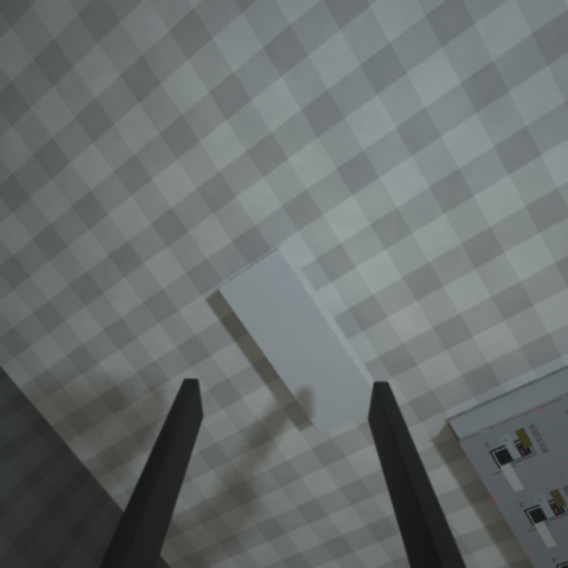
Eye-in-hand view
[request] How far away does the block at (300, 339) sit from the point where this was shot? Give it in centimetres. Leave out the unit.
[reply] 19.3
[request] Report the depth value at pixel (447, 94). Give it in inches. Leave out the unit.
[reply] 7.2
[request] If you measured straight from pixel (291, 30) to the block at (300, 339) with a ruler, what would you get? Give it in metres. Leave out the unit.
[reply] 0.184
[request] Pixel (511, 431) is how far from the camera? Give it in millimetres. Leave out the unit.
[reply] 199
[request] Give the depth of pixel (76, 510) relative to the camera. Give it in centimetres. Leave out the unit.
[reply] 34.1
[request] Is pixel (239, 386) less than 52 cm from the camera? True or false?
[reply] true
